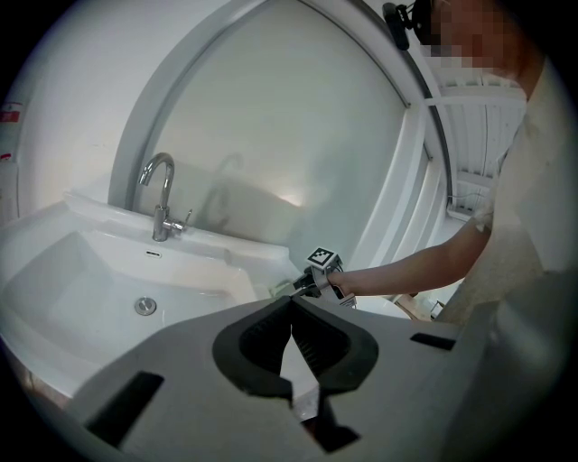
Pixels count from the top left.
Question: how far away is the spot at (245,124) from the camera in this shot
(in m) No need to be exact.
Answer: Its depth is about 0.50 metres.

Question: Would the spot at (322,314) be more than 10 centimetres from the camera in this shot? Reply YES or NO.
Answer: NO.

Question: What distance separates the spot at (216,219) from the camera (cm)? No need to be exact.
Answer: I'd say 58 centimetres.

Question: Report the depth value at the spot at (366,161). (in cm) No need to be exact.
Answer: Somewhere near 85 centimetres.

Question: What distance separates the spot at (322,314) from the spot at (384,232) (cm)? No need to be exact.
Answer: My estimate is 120 centimetres.

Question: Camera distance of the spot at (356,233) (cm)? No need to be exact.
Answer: Somewhere near 105 centimetres.

